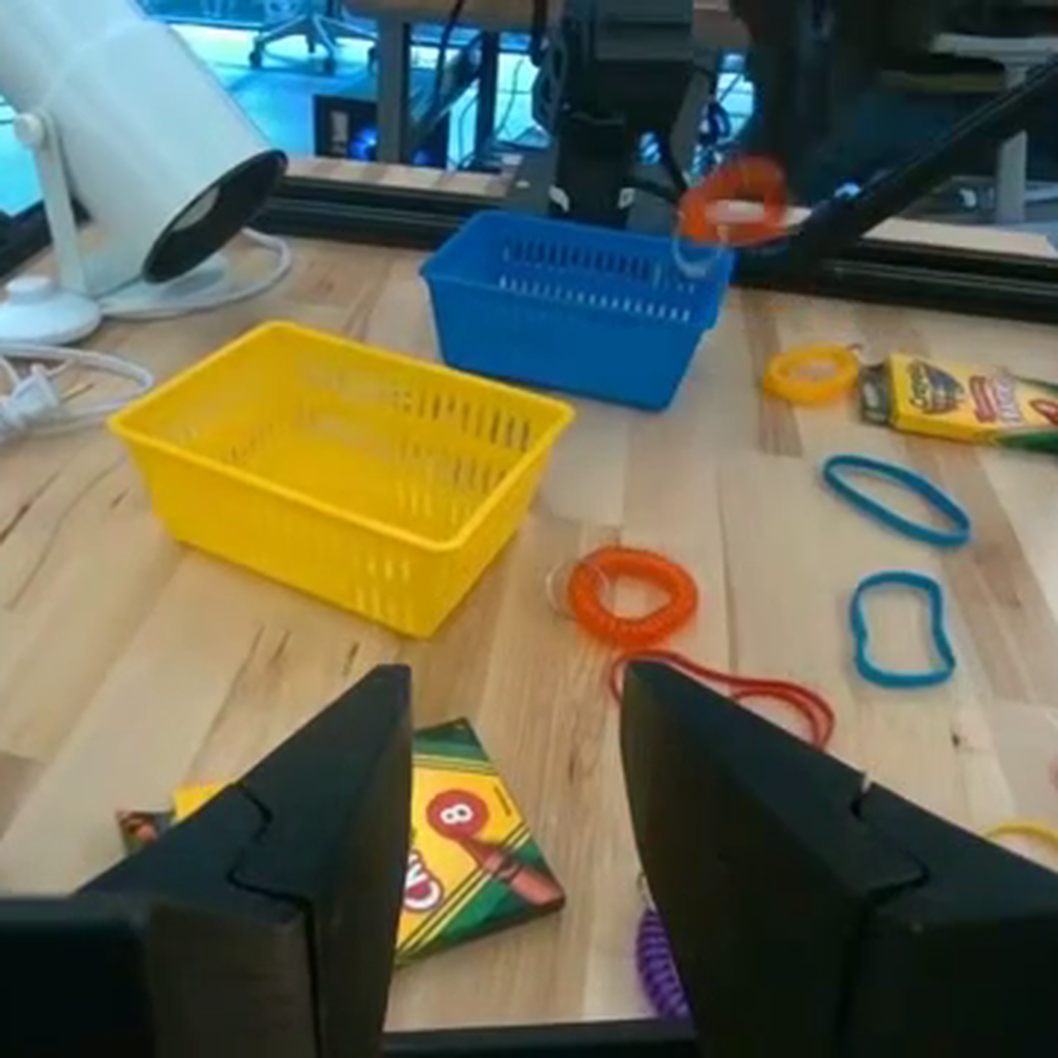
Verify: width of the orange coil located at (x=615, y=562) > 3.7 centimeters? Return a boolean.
True
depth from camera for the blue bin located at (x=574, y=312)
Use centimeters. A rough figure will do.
48 centimeters.
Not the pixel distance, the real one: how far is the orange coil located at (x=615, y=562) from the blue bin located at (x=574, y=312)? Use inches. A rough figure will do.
6 inches.
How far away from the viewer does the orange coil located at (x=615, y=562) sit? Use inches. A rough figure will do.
16 inches.
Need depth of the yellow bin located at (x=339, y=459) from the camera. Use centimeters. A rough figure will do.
45 centimeters.
